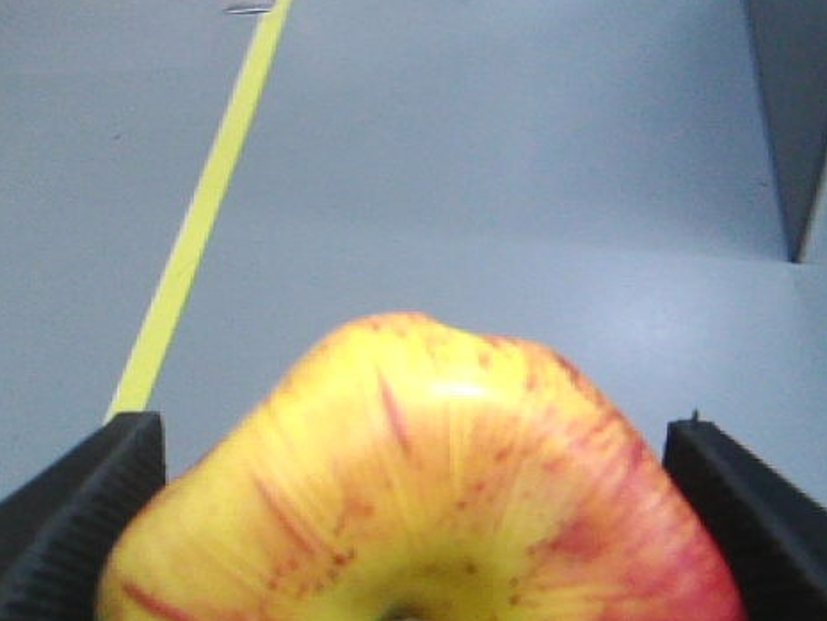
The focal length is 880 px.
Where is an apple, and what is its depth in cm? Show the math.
Pixel: (434, 529)
Endpoints: (141, 514), (692, 514)
Apparent size = 692 - 141 = 551 px
Real size ≈ 6.2 cm
Distance = focal length × real size / apparent size = 880 × 6.2 / 551 = 9.9 cm
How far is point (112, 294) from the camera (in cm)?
149.7
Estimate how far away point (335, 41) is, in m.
1.859
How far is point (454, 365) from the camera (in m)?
0.100
